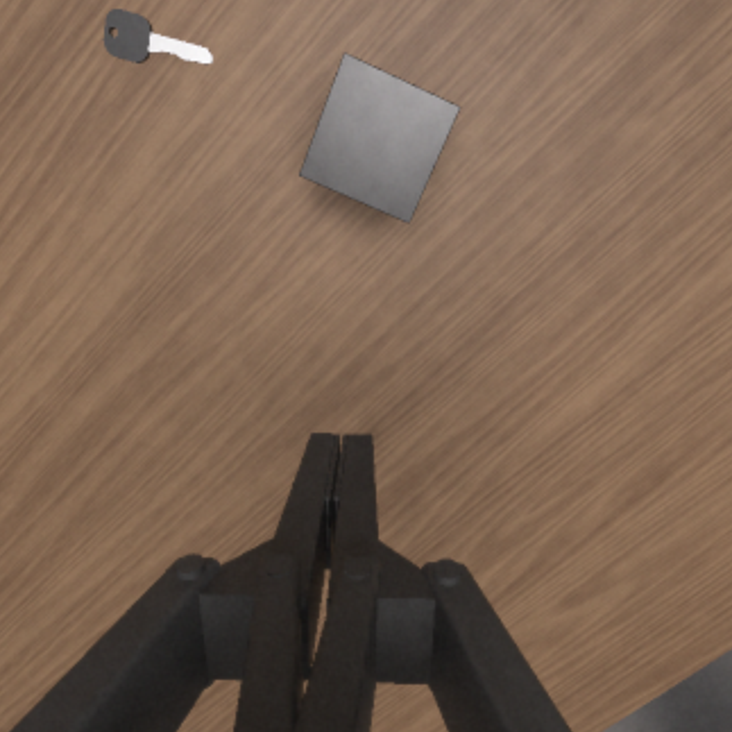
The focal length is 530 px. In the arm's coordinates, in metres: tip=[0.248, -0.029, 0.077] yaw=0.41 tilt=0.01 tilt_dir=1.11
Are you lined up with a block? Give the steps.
Block: pixel (377, 139)
Going straight down, the gripper lands at: (359, 316)
Gap right in the picture ≈ 0.009 m
Gap up in the picture ≈ 0.083 m
Picture right, in the arm's axes = (cos(yaw), sin(yaw)) = (cos(0.41), sin(0.41)) = (0.917, 0.399)
Picture up, in the arm's axes = (-sin(yaw), cos(yaw)) = (-0.399, 0.917)
Move = gap right × picture right + gap up × picture up = 0.009 × (0.917, 0.399) + 0.083 × (-0.399, 0.917) = (-0.025, 0.080) m
Goal = tip + move = (0.248, -0.029) + (-0.025, 0.080) = (0.223, 0.051) m
Distance to move = √((-0.025)² + 0.080²) = 0.084 m
Lined up (within 0.02 m)? 0.084 ≥ 0.02, so no
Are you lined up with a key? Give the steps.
Key: pixel (143, 41)
Going straight down, the gripper lands at: (359, 316)
Gap right in the picture ≈ -0.093 m
Gap up in the picture ≈ 0.123 m
Picture right, in the arm's axes = (cos(yaw), sin(yaw)) = (cos(0.41), sin(0.41)) = (0.917, 0.399)
Picture up, in the arm's axes = (-sin(yaw), cos(yaw)) = (-0.399, 0.917)
Move = gap right × picture right + gap up × picture up = -0.093 × (0.917, 0.399) + 0.123 × (-0.399, 0.917) = (-0.134, 0.076) m
Goal = tip + move = (0.248, -0.029) + (-0.134, 0.076) = (0.114, 0.047) m
Distance to move = √((-0.134)² + 0.076²) = 0.154 m
Lined up (within 0.02 m)? 0.154 ≥ 0.02, so no
